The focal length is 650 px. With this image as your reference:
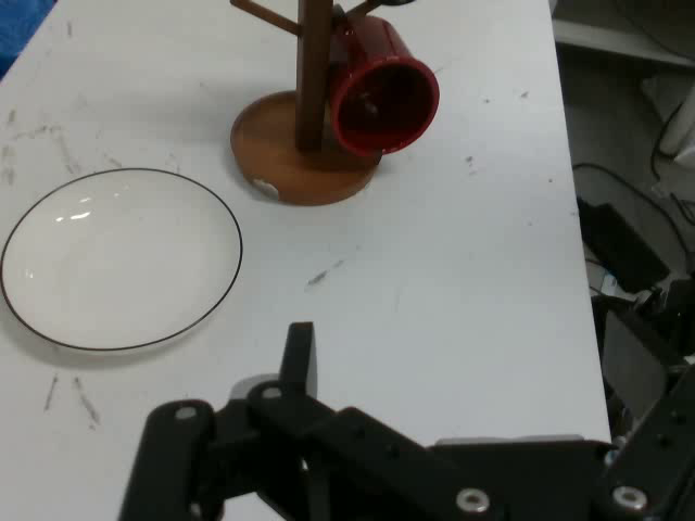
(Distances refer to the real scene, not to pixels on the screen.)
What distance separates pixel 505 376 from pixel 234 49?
1.551 feet

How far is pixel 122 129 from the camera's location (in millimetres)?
650

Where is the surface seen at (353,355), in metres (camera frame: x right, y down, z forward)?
(0.004, 0.077, 0.523)

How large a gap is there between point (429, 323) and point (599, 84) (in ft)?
4.488

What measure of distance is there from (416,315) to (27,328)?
0.982 ft

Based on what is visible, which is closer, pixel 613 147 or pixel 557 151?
pixel 557 151

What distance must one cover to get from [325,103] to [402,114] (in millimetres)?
75

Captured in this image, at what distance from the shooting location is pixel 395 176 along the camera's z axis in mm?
650

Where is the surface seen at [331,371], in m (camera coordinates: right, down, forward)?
(-0.013, 0.088, 0.512)

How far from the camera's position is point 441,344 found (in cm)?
53.8

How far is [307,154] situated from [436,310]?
19.9 cm

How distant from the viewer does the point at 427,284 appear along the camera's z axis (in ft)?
1.879

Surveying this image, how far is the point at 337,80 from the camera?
0.563 metres

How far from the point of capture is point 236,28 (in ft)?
2.534

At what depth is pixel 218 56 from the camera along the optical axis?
73.6 centimetres

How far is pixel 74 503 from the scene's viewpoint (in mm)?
435

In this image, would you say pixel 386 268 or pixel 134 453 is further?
pixel 386 268

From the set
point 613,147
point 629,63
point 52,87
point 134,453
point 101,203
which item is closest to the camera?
point 134,453

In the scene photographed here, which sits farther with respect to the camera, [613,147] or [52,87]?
[613,147]

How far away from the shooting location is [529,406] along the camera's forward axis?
1.683 ft

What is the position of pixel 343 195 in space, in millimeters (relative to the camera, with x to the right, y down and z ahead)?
(-4, -60, 619)

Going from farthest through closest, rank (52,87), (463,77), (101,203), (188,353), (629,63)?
(629,63)
(463,77)
(52,87)
(101,203)
(188,353)

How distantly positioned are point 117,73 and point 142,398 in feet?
1.252
